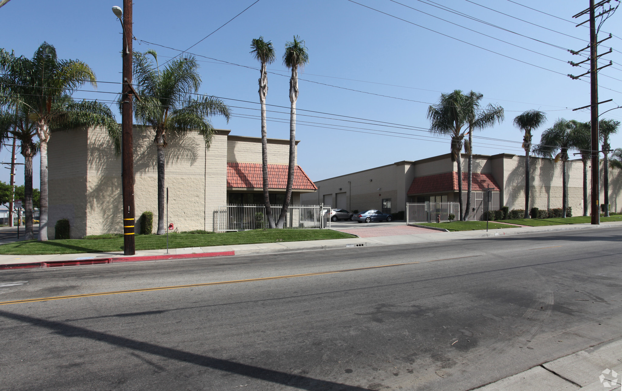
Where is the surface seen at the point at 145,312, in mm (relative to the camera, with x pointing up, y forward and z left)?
(-1904, 5641, 2703)

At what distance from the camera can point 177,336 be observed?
15.1 feet

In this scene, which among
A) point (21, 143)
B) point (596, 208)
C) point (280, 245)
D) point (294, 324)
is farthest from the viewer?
point (596, 208)

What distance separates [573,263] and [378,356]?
370 inches

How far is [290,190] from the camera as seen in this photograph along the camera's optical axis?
21.1 m

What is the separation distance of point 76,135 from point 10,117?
2.89m

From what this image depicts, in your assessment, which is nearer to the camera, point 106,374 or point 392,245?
point 106,374

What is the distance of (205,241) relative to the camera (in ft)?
53.5

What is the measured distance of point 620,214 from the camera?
3959 centimetres

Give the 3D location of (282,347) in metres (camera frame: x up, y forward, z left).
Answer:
(-1.87, 4.27, 0.35)

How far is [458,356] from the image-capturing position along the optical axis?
13.4 ft

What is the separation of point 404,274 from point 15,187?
7724 cm

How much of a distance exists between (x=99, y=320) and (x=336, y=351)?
3.69m

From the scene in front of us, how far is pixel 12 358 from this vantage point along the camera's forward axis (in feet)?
12.9

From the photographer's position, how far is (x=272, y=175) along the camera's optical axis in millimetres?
23297

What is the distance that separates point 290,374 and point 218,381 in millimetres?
724

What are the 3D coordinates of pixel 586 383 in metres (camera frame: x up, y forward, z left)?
(-1.92, 3.53, -2.81)

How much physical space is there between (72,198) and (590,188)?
4877 centimetres

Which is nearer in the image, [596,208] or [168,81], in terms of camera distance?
[168,81]

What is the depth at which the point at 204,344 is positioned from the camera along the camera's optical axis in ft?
14.2

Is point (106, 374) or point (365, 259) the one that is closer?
point (106, 374)

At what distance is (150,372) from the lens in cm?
362

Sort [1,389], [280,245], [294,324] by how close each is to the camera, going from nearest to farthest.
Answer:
[1,389] → [294,324] → [280,245]
